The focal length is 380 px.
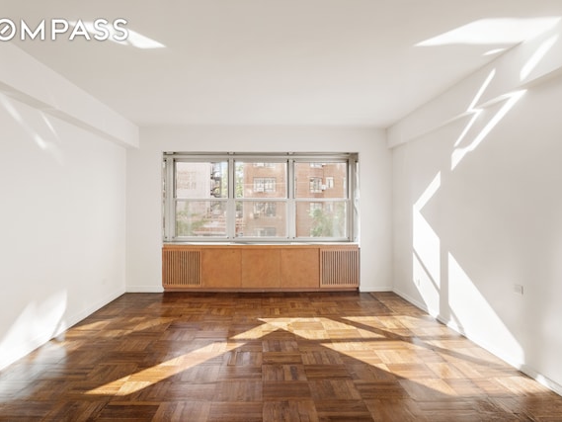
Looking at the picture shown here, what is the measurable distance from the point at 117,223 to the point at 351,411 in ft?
15.0

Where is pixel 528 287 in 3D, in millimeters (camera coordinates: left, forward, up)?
(-2007, 3148, -617)

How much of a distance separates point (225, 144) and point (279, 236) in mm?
1820

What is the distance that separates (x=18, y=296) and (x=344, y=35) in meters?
3.61

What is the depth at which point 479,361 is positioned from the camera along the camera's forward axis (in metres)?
3.43

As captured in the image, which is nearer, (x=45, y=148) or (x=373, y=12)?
(x=373, y=12)

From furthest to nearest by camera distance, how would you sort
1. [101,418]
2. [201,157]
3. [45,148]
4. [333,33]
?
[201,157]
[45,148]
[333,33]
[101,418]

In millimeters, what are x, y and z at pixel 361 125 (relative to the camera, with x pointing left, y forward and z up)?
(-1262, 6045, 1361)

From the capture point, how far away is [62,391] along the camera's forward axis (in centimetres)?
275

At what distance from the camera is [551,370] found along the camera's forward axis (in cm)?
293

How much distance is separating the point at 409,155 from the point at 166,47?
3.87m

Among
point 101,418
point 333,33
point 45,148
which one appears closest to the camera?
point 101,418

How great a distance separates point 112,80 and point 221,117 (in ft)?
6.08

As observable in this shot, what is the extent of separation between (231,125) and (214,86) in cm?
198

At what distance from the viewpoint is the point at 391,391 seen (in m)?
2.85

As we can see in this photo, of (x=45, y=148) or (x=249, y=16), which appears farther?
(x=45, y=148)

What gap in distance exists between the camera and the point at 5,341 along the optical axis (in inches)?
126

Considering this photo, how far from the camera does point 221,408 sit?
2564 millimetres

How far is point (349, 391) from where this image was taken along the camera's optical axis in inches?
112

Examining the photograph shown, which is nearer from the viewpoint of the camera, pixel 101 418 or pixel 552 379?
pixel 101 418

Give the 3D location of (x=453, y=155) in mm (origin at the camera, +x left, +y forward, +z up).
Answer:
(-1962, 4384, 630)

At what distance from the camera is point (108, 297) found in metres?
5.39

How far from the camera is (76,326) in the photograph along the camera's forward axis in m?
4.31
